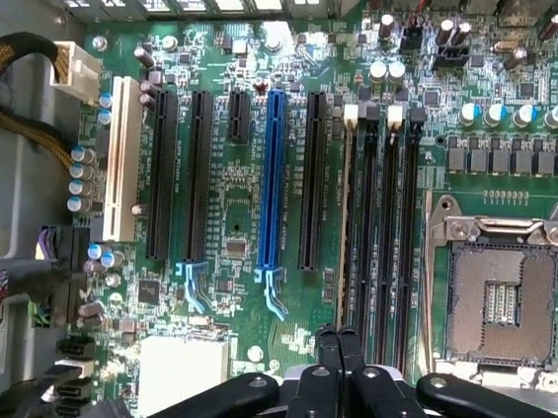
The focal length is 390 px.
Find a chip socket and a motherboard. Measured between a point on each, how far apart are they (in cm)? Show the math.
Chip socket: pixel (501, 309), depth ≈ 18.8 cm
Motherboard: pixel (382, 169), depth ≈ 19.7 cm
Gap across the image ≈ 8.9 cm
Depth gap = 19.7 - 18.8 = 0.9 cm
Distance = √(gap across the image² + depth gap²) = √(8.9² + 0.9²) = 8.9 cm
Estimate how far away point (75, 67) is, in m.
0.196
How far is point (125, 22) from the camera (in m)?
0.217
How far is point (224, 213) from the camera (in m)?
0.207
